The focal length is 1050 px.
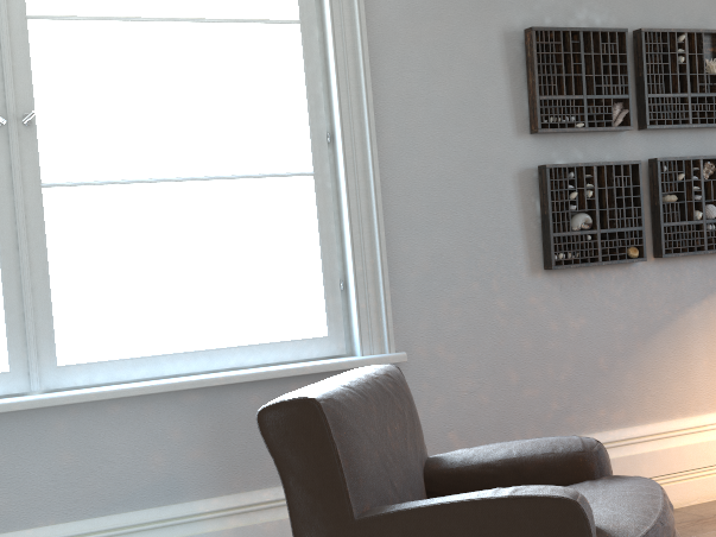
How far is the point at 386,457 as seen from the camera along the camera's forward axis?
2706mm

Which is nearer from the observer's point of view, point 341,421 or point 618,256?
point 341,421

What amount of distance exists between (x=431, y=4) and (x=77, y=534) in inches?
91.2

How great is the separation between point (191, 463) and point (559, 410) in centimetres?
151

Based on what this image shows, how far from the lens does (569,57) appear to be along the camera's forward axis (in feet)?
13.9

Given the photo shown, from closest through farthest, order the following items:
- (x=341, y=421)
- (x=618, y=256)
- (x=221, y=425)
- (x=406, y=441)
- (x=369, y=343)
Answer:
(x=341, y=421)
(x=406, y=441)
(x=221, y=425)
(x=369, y=343)
(x=618, y=256)

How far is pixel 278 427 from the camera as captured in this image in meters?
2.50

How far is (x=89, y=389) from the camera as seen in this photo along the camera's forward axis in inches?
135

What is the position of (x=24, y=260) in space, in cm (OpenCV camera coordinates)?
(-109, -3, 340)

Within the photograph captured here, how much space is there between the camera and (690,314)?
14.8 ft

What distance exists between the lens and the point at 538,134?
423cm

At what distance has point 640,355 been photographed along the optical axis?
14.4ft

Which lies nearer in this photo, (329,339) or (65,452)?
(65,452)

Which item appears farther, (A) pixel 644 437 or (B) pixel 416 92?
(A) pixel 644 437

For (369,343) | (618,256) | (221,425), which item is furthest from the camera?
(618,256)

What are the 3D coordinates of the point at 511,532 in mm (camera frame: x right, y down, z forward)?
(339, 586, 2340)

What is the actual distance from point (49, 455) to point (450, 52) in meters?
2.09

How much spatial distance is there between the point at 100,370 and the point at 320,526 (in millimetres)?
1317

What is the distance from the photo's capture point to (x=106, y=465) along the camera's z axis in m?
3.45

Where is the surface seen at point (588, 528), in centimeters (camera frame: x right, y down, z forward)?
(50, 56, 230)

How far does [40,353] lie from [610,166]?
2.34m

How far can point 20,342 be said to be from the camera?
3395mm

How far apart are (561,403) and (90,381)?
1.85 meters
